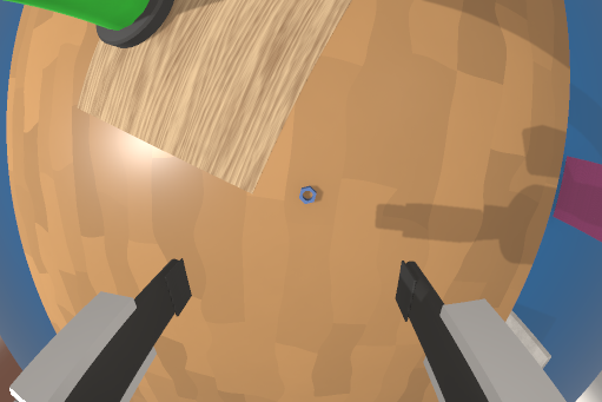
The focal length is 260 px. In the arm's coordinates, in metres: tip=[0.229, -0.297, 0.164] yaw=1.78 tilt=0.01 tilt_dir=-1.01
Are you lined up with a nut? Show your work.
Nut: at (308, 199)
Going straight down, the gripper lands at: (303, 202)
Offset right in the picture ≈ 0.005 m
Offset up in the picture ≈ 0.003 m
Picture right, in the arm's axes = (cos(yaw), sin(yaw)) = (cos(1.78), sin(1.78)) = (-0.208, 0.978)
Picture up, in the arm's axes = (-sin(yaw), cos(yaw)) = (-0.978, -0.208)
Move = offset right * picture right + offset up * picture up = 0.005 * (-0.208, 0.978) + 0.003 * (-0.978, -0.208) = (-0.004, 0.004) m
New position = tip + move = (0.229, -0.297) + (-0.004, 0.004) = (0.225, -0.293) m
Length of the move = sqrt((-0.004)^2 + 0.004^2) = 0.006 m
Lined up (within 0.02 m)? 0.006 < 0.02, so yes
